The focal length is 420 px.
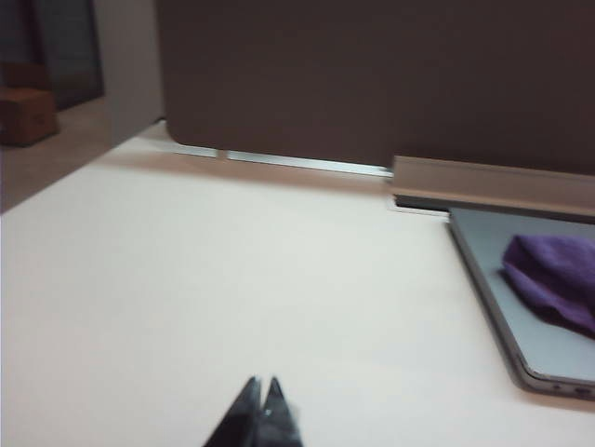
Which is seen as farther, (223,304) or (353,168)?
(353,168)

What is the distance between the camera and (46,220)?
55.7 centimetres

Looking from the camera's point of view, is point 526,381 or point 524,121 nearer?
point 526,381

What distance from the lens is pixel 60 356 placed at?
34.5 centimetres

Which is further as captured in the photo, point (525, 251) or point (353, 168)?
point (353, 168)

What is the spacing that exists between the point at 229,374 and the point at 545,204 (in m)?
0.652

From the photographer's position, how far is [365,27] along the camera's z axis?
0.690m

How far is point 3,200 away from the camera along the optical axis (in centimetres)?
232.5

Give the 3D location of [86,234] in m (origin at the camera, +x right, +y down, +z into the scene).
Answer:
(-0.273, 0.012, 0.531)

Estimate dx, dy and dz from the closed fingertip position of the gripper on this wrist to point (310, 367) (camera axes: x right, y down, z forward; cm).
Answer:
(1.4, 8.1, 25.7)

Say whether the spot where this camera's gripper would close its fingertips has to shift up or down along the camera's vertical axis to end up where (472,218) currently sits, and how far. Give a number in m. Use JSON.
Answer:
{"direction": "up", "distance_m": 0.047}

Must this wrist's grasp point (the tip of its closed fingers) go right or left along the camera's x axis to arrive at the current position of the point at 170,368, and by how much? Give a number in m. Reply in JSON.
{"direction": "left", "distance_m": 0.099}

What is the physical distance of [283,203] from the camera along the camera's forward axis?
66.1cm

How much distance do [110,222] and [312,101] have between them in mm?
400

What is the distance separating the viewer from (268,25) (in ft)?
2.325

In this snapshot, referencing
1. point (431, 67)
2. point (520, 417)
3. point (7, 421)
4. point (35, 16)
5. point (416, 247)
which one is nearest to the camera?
point (7, 421)

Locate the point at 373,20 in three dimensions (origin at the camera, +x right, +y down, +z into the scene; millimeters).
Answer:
(109, -328, 684)

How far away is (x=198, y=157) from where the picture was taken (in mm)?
839

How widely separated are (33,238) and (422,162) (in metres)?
0.601

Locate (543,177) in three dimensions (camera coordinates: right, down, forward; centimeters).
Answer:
(41.2, -8.2, 73.4)

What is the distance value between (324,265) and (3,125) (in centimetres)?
358.0

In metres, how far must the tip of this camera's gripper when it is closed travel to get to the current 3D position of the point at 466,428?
0.273

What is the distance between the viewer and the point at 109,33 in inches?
106.35

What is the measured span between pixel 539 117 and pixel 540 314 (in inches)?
17.44

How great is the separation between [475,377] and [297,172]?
52.0 cm

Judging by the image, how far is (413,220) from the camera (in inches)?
25.13

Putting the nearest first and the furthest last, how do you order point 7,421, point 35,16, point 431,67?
point 7,421
point 431,67
point 35,16
